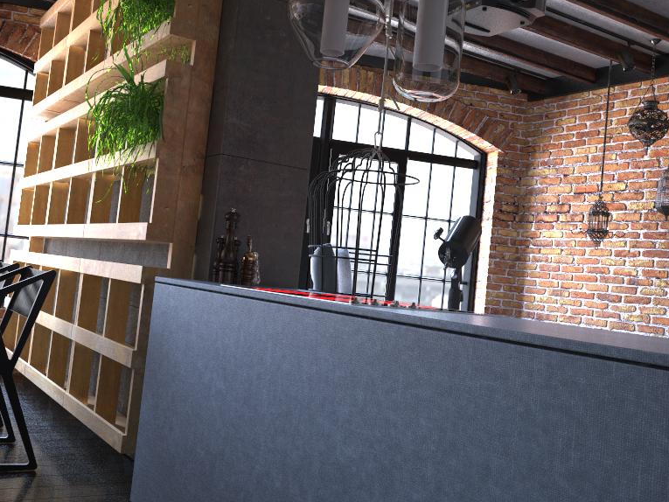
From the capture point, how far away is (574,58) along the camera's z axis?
5.80 metres

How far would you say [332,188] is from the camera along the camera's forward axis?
646cm

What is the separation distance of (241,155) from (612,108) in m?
3.82

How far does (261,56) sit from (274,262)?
0.84m

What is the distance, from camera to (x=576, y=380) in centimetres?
123

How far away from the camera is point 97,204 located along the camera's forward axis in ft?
12.6

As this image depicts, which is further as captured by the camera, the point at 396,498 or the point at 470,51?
the point at 470,51

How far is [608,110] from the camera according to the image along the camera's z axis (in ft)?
18.4

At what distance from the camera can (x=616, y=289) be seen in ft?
18.7

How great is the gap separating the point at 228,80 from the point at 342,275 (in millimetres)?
2043

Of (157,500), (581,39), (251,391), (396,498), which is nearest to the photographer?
(396,498)

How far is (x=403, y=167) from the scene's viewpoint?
21.7 feet

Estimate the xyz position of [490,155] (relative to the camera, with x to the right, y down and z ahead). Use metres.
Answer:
(1.35, -0.83, 6.71)

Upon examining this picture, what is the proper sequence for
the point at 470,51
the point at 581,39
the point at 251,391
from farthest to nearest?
the point at 470,51
the point at 581,39
the point at 251,391

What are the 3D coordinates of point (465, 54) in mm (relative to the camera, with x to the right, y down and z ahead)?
(1017, -1521, 5964)

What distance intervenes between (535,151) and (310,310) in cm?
500

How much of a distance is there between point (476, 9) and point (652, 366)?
2665 mm

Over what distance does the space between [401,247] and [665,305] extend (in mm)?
38818

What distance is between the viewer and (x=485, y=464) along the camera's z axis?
138cm

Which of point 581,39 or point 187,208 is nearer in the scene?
point 187,208

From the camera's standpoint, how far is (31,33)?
558 cm

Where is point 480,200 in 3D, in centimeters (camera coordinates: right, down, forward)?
(127, -44, 675)

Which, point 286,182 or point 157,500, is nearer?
point 157,500
